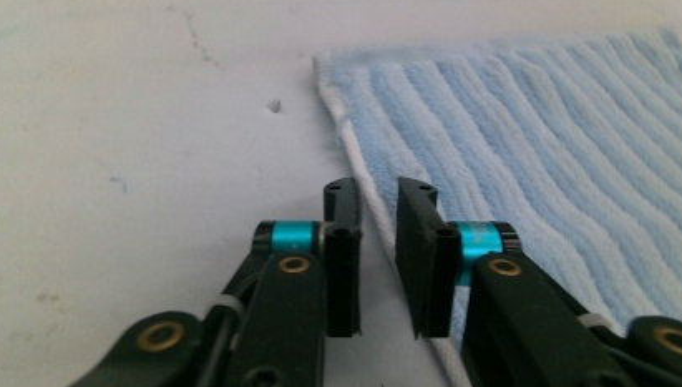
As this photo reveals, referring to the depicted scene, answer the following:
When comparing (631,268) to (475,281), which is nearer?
(475,281)

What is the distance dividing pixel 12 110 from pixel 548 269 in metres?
0.17

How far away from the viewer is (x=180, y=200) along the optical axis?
0.11 meters

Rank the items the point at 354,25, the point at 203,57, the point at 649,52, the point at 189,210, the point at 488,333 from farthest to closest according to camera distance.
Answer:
the point at 649,52 > the point at 354,25 > the point at 203,57 > the point at 189,210 > the point at 488,333

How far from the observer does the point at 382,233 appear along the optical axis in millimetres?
100

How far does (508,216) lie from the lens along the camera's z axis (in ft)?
0.40

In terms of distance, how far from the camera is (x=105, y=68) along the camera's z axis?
0.13m

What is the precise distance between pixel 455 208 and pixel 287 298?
72 millimetres

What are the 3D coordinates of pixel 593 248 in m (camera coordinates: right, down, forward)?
(0.085, 0.019, 0.121)

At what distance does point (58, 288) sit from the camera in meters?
0.09

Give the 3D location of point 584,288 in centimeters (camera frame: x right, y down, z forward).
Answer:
(7.3, 2.8, 10.7)

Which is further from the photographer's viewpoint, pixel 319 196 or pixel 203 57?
pixel 203 57

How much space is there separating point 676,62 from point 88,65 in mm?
326

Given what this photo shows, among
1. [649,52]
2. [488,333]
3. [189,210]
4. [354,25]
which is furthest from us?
[649,52]

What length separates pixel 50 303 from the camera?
0.288ft

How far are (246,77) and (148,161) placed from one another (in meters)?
0.05

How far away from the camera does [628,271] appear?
0.12 meters

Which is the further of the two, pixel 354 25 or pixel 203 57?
pixel 354 25

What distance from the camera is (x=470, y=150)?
141 mm

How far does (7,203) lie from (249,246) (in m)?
0.07

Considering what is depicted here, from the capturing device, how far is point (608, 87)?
197 mm

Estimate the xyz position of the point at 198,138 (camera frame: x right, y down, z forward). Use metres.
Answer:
(-0.048, -0.019, 0.122)

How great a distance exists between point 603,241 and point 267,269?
0.395ft
